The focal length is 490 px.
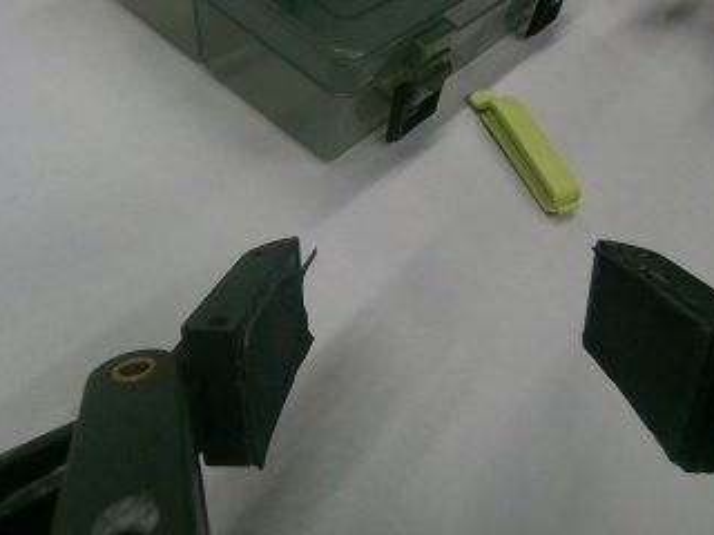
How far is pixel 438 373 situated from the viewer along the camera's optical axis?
0.14m

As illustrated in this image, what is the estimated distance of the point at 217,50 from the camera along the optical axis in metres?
0.17

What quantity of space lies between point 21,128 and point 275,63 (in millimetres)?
82

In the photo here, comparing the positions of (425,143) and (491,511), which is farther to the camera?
(425,143)

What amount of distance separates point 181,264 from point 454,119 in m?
0.12

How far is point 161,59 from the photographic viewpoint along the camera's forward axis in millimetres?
186

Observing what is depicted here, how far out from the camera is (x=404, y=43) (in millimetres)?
150

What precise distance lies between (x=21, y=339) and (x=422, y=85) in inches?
5.42

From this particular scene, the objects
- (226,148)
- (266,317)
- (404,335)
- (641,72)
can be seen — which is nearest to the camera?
(266,317)

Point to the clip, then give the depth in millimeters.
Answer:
(527,166), 183 millimeters

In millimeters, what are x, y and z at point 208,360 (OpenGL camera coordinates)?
(-21, -13, -70)

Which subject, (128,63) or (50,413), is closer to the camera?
(50,413)

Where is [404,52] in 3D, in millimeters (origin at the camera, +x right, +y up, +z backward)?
(15, 69, -153)

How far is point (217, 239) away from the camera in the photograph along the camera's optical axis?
0.495ft

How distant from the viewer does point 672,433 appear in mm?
73

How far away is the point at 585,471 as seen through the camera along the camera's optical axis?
0.434ft

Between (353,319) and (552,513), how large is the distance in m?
0.08

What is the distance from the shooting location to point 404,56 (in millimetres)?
155
